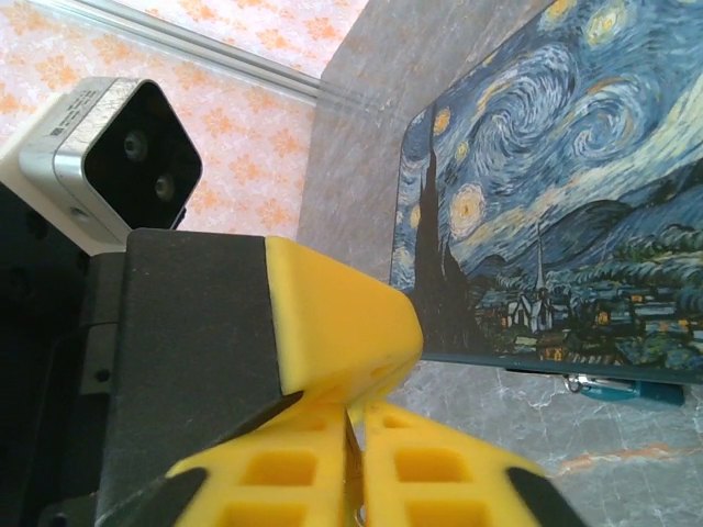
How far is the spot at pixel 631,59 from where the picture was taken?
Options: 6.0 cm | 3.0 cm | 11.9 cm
11.9 cm
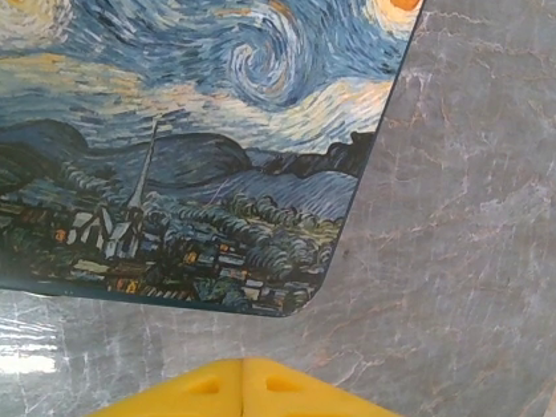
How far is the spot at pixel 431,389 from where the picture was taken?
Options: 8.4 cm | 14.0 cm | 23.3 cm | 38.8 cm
38.8 cm
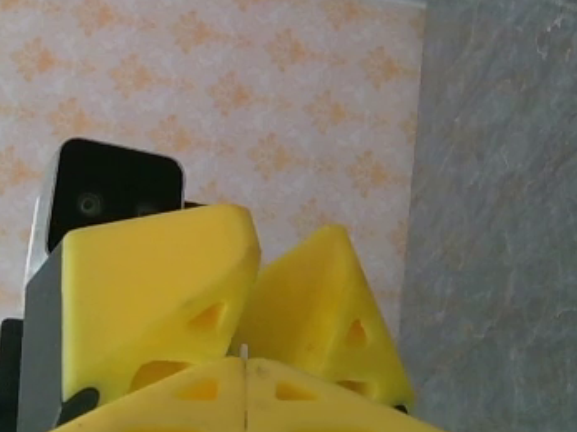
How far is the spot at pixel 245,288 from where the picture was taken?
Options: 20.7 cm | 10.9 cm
10.9 cm
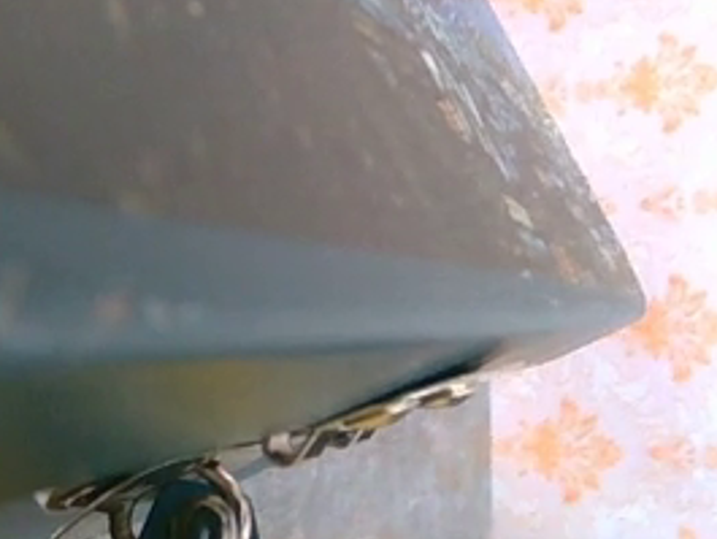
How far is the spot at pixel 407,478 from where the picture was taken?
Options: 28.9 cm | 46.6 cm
46.6 cm
